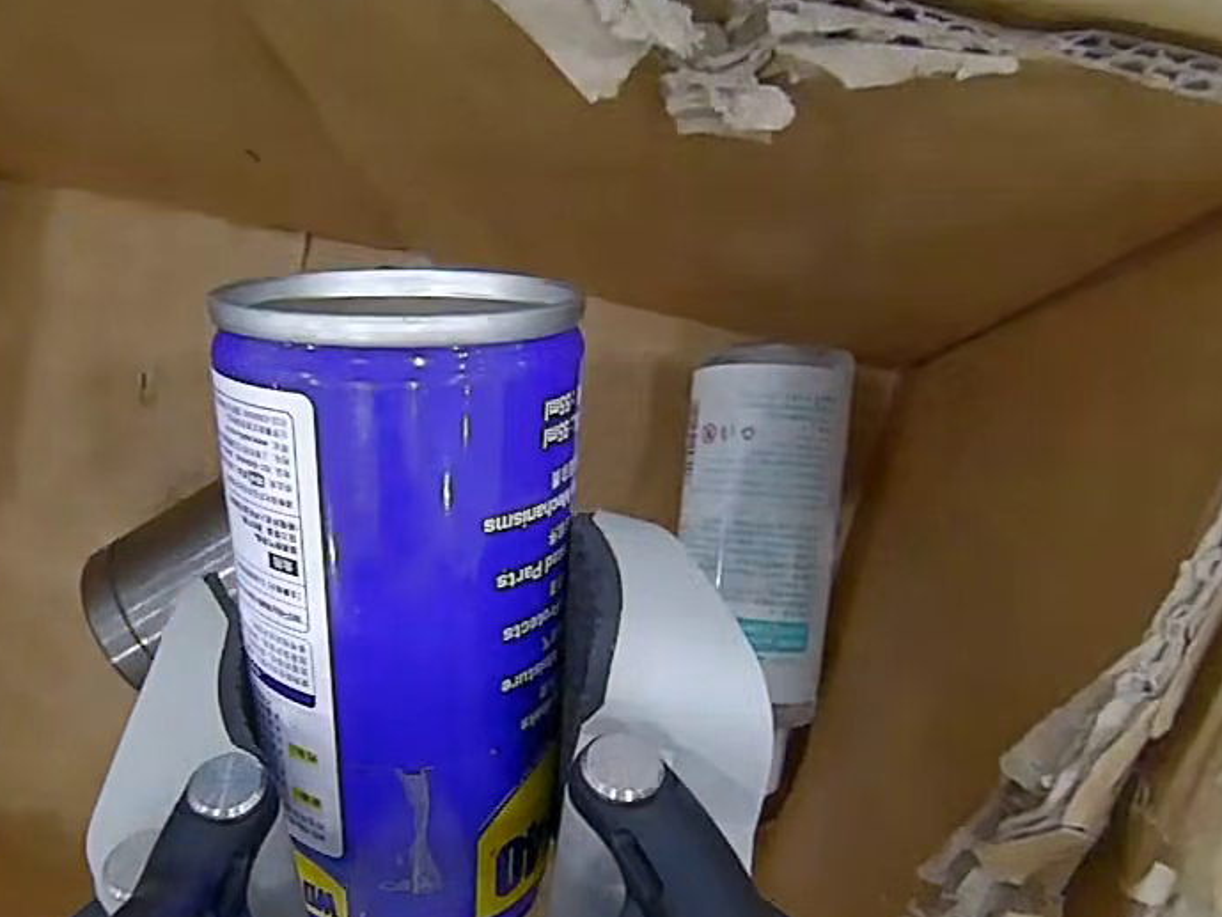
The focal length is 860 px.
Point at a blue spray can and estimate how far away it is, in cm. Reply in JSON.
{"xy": [391, 415], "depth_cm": 8.5}
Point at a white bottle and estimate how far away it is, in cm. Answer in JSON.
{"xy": [768, 415], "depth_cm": 20.5}
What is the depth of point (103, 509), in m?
0.272
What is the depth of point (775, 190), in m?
0.139
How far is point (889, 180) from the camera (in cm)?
12.4
